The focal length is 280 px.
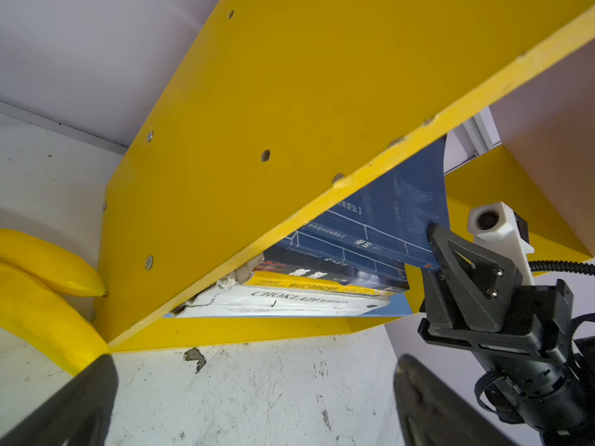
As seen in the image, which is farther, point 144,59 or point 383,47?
point 144,59

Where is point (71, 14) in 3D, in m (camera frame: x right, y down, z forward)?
(-0.240, -0.209, 0.257)

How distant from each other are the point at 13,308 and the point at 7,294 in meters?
0.010

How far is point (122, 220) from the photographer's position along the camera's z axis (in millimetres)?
265

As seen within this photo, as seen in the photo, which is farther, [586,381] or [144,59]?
[144,59]

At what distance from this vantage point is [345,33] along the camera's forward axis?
119mm

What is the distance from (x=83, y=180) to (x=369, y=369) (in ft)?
2.068

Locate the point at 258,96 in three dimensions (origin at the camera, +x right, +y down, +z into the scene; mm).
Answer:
(-23, -67, 151)

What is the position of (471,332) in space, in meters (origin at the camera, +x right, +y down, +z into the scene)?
(0.135, 0.080, 0.243)

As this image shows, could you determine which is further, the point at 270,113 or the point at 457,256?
the point at 457,256

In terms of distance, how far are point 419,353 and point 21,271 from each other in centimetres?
86.2

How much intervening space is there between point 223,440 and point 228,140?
33.1 centimetres

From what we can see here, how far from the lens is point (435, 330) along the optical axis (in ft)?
0.890

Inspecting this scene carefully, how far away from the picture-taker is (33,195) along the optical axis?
0.884 feet

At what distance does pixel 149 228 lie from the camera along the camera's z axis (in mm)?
216

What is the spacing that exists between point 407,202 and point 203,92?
0.576ft

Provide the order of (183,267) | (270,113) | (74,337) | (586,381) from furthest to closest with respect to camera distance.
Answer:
(586,381), (74,337), (183,267), (270,113)

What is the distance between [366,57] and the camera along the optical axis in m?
0.109

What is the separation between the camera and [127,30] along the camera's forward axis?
286mm

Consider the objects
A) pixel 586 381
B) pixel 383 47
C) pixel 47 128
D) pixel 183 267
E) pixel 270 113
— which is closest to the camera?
pixel 383 47

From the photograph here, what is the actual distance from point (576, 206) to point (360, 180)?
358mm

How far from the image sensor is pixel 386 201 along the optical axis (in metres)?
0.210

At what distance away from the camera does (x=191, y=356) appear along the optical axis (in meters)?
0.336
